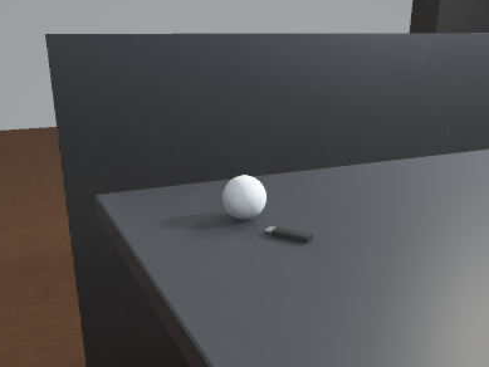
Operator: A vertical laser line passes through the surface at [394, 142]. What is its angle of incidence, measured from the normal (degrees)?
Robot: 90 deg.
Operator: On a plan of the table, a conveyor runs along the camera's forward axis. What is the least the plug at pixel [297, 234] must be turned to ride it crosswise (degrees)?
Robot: 29 deg.
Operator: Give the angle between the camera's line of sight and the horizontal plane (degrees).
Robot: 16 deg.
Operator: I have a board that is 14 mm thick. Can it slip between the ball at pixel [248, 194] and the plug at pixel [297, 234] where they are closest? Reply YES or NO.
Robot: YES.
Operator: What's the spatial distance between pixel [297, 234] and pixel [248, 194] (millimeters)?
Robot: 76 mm.
